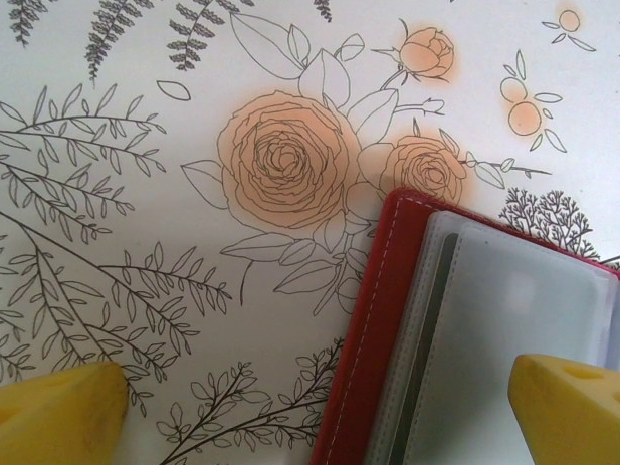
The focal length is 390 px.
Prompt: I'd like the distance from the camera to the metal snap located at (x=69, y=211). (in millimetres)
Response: Not visible

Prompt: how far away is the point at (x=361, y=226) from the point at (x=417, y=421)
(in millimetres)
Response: 55

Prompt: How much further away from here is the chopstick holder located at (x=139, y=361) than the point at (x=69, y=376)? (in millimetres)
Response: Not in frame

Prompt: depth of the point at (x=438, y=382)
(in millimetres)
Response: 106

